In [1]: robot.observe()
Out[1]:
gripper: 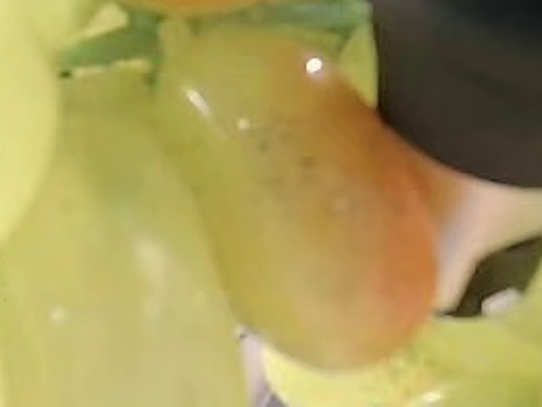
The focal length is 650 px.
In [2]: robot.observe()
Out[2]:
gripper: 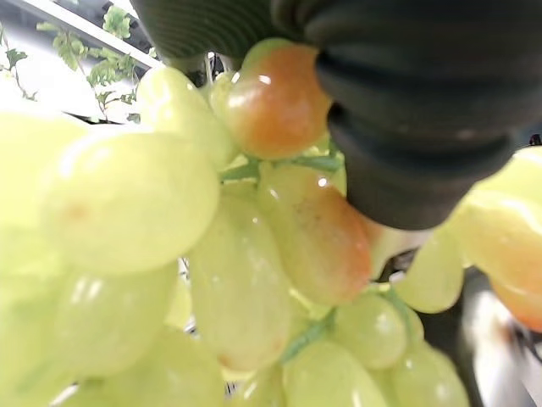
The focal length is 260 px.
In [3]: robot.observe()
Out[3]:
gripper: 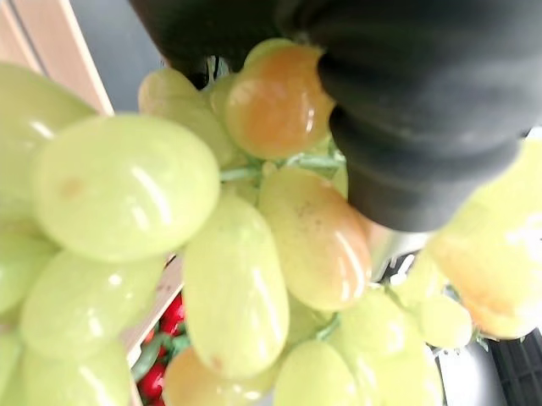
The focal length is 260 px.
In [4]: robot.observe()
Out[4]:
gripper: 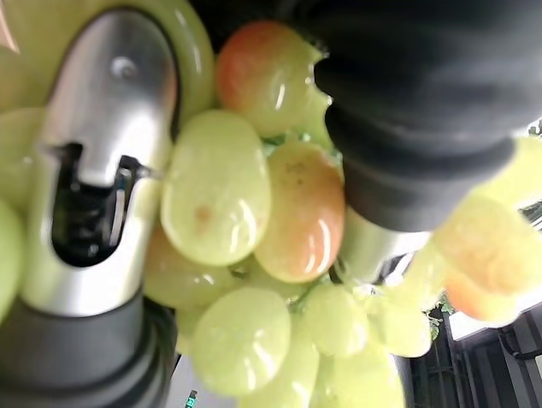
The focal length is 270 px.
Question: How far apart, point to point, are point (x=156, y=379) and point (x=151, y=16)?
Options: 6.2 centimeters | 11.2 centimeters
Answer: 11.2 centimeters

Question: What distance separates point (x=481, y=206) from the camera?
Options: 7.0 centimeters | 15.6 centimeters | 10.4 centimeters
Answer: 10.4 centimeters

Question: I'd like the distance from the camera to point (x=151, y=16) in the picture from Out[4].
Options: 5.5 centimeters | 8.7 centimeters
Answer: 8.7 centimeters

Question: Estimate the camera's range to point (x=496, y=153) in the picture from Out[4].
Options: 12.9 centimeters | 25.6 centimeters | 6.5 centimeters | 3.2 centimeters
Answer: 6.5 centimeters

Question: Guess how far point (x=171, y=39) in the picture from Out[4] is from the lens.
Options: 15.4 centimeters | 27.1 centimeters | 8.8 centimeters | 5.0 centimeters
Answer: 8.8 centimeters

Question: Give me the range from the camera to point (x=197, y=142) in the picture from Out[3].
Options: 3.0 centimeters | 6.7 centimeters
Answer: 6.7 centimeters

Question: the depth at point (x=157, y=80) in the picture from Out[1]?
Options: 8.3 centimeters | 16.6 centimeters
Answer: 8.3 centimeters

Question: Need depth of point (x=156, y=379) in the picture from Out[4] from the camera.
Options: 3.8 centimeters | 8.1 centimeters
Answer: 8.1 centimeters

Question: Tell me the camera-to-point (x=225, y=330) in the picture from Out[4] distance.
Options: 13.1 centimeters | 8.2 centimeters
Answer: 8.2 centimeters

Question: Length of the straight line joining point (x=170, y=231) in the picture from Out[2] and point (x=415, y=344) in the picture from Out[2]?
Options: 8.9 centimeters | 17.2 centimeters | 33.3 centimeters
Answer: 8.9 centimeters

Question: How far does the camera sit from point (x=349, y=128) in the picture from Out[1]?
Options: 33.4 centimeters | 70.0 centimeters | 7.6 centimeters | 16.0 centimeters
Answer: 7.6 centimeters

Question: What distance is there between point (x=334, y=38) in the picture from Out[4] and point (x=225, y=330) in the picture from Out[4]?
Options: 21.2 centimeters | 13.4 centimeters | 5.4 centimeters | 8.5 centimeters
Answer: 8.5 centimeters

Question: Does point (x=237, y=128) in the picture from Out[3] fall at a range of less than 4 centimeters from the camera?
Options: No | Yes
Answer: No

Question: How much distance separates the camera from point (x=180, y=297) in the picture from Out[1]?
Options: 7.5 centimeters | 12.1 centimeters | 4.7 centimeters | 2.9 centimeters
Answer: 7.5 centimeters

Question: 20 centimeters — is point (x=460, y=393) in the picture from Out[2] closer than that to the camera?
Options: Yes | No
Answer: Yes

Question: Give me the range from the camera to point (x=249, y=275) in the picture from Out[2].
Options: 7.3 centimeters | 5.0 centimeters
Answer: 7.3 centimeters

